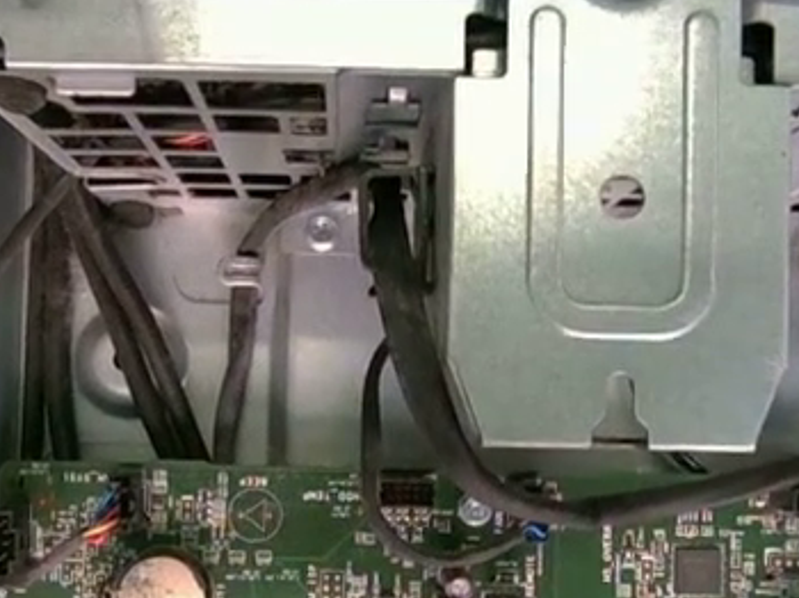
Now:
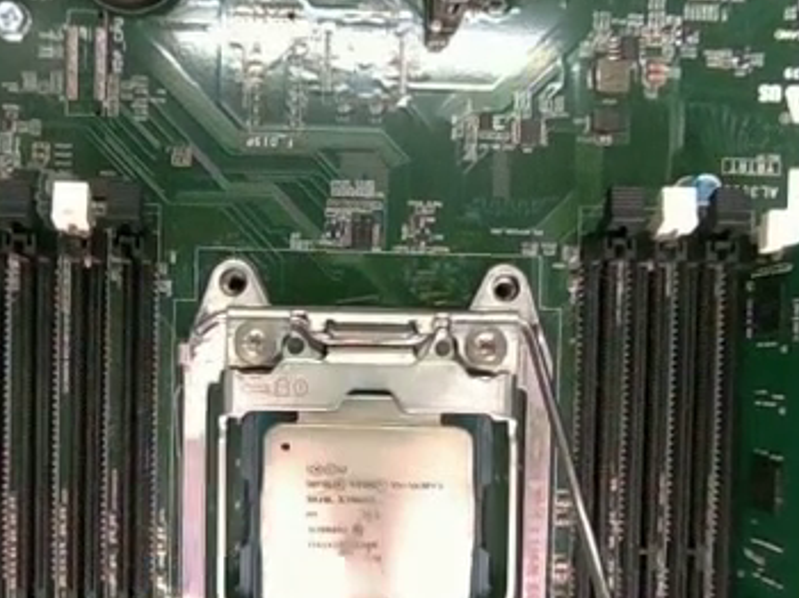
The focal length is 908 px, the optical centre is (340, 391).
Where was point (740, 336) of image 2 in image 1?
out of view
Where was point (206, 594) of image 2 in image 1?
out of view
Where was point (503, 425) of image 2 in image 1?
out of view
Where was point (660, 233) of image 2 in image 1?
out of view
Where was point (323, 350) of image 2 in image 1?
out of view
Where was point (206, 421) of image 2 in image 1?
out of view
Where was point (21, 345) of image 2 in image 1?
out of view
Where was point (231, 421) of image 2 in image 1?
out of view
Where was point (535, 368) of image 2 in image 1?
out of view
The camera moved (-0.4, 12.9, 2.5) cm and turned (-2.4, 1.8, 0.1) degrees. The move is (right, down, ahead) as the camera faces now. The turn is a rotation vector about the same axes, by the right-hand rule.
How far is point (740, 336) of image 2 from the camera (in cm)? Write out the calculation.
Match in image 1: out of view, so can't triangulate
Depth ≈ 18.6 cm
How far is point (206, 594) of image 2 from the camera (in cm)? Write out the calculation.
Match in image 1: out of view, so can't triangulate
Depth ≈ 18.9 cm
